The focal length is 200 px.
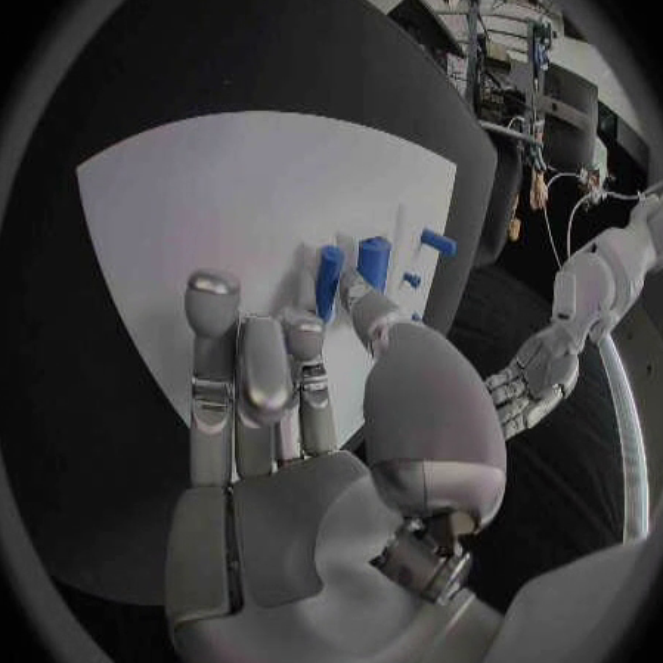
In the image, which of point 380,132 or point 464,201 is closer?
point 380,132

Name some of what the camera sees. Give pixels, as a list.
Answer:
- cluttered shelf [502,46]

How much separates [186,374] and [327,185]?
13.3 centimetres

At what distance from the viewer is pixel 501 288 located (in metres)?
1.77

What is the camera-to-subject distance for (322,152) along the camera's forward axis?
0.11m

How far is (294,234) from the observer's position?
0.12 meters

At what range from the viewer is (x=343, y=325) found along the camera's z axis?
0.20 m

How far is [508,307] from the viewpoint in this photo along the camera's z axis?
1514 millimetres

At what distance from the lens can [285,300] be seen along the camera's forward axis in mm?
137

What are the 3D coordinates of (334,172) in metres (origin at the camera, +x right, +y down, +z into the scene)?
(0.002, -0.086, 0.118)

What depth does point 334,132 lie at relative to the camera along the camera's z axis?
0.344ft

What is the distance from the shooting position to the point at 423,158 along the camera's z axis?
171mm

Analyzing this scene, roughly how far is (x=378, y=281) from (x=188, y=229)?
5.01 inches

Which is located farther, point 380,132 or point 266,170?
point 380,132

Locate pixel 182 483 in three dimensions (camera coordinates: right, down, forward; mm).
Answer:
(-138, 111, 132)

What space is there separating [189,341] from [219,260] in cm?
4.2

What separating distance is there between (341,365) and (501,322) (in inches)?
72.07

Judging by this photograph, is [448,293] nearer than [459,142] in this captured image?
No
